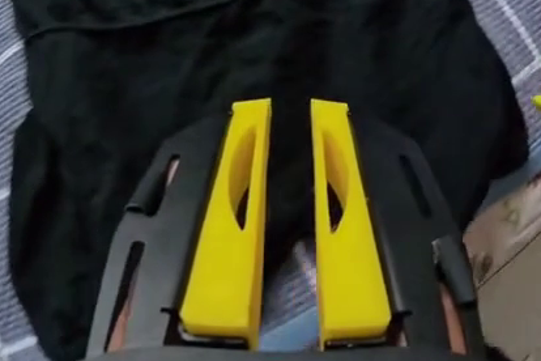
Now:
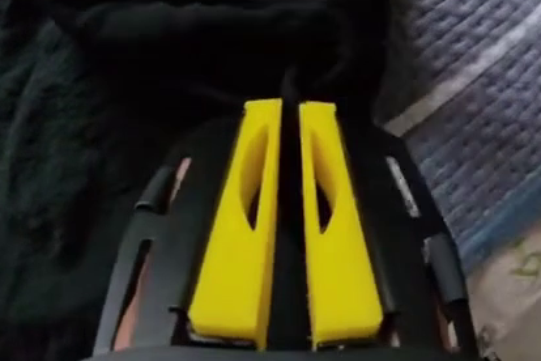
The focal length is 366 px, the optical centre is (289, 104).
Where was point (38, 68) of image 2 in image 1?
[233, 71]
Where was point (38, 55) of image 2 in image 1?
[232, 62]
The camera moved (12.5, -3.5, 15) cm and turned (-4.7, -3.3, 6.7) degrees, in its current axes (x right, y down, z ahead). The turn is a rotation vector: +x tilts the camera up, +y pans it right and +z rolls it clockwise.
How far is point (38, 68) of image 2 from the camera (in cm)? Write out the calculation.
Match in image 1: (233, 71)
Lens distortion: too large to triangulate
Estimated depth ≈ 20.5 cm
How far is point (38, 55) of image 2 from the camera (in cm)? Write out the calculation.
Match in image 1: (232, 62)
Lens distortion: too large to triangulate
Estimated depth ≈ 20.6 cm
